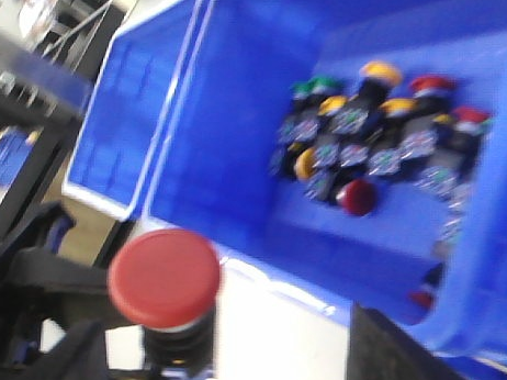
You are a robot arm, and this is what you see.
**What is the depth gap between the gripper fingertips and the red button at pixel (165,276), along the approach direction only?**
2.4in

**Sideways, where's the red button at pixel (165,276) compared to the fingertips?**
0.8in left

